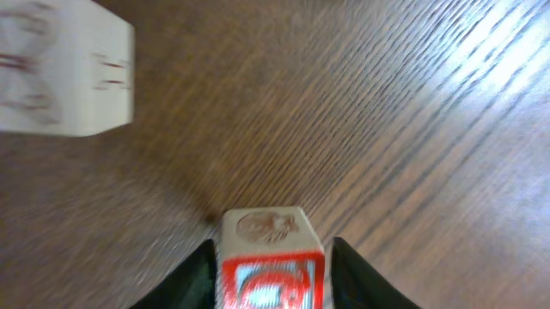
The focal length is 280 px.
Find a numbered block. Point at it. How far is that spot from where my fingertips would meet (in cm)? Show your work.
Where the fingertips would meet: at (272, 254), depth ≈ 9.5 cm
Numbered block: at (271, 253), depth ≈ 7.9 cm
Ahead = object depth − fingertip depth = 7.9 − 9.5 = -1.6 cm
Right of the fingertips ≈ 0.0 cm
Down from the fingertips ≈ -0.6 cm
Total distance = √(ahead² + right² + down²) = √((-1.6)² + 0.0² + (-0.6)²) = 1.7 cm
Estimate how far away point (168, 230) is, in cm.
10.6
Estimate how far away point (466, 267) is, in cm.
12.9
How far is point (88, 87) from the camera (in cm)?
6.6
